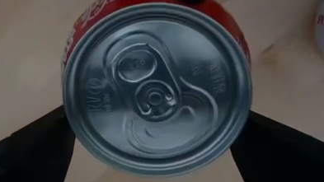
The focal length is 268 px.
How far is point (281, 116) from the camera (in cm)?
20.5
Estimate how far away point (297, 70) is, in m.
0.19
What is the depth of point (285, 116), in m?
0.20
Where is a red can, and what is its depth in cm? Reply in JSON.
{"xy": [157, 78], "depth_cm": 7.7}
